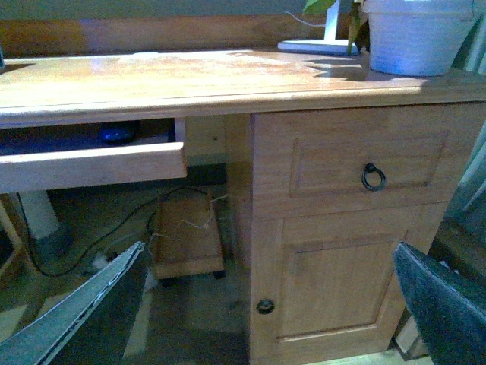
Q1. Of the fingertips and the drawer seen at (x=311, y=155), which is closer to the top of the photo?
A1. The drawer seen at (x=311, y=155) is closer to the top edge than the fingertips.

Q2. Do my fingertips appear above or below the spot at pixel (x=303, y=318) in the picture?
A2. In the picture, the fingertips are above the spot at pixel (x=303, y=318).

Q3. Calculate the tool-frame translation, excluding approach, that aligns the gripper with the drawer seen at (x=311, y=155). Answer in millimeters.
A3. Aligning the claw with the drawer seen at (x=311, y=155) in the end effector's frame takes 101 mm to the right and 132 mm down.

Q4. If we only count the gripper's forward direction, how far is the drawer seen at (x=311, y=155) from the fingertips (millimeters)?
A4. Measured along the approach axis, the fingertips are short of the drawer seen at (x=311, y=155) by 372 mm.

